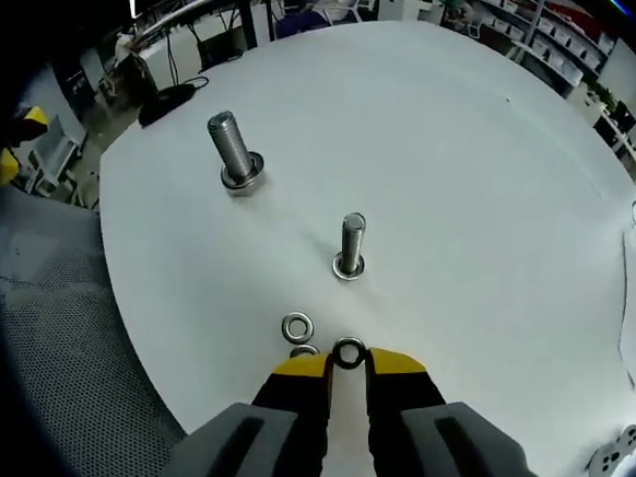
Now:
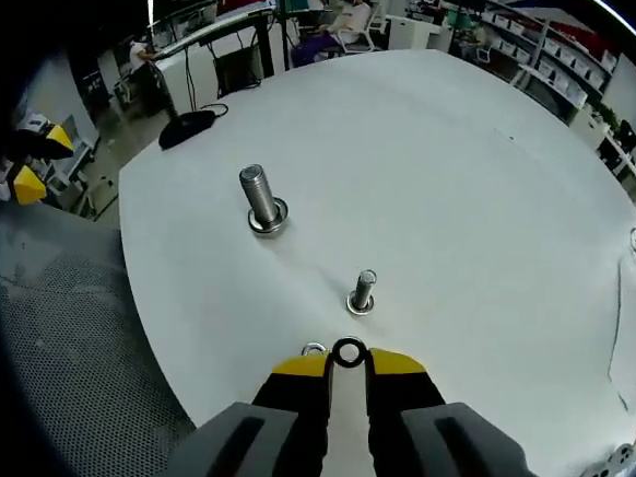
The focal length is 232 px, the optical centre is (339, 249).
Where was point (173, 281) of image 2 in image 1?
[146, 255]
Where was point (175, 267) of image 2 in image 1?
[149, 240]
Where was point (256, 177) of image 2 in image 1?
[224, 123]
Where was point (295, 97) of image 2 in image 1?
[278, 64]
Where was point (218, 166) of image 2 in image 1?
[195, 134]
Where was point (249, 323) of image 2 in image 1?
[223, 293]
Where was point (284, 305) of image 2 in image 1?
[261, 270]
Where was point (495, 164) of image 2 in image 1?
[493, 123]
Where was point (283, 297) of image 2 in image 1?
[260, 260]
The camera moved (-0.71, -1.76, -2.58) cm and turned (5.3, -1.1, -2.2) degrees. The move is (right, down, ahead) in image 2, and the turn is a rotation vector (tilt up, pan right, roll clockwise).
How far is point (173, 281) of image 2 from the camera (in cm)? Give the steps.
Same point in image 1: (146, 255)
Lens distortion: too large to triangulate
Depth by eye: about 17.8 cm
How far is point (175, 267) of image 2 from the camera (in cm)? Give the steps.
Same point in image 1: (149, 240)
Lens distortion: too large to triangulate
Depth by eye: about 18.5 cm
